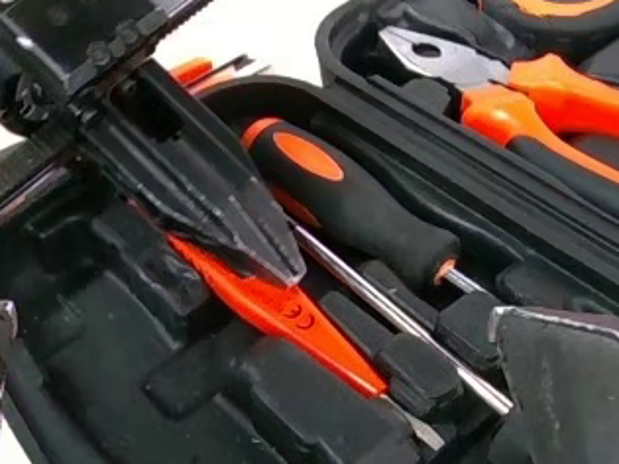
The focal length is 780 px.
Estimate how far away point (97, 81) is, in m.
0.201
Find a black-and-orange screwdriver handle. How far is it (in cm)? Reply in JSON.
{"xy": [502, 113], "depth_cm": 23.6}
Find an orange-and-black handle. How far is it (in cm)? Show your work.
Position in the image: (327, 189)
Endpoints: (326, 233), (366, 173)
Size in the image = sqrt((366 - 326)**2 + (233 - 173)**2) = 72 px
Actual size ~ 2.2 cm
Distance from the camera = focal length * actual size / size in the image = 780 * 2.2 / 72 = 23.8 cm
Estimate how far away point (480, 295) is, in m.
0.206
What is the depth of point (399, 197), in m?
0.236
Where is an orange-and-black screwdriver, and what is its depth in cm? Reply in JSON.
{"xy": [276, 309], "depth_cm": 21.3}
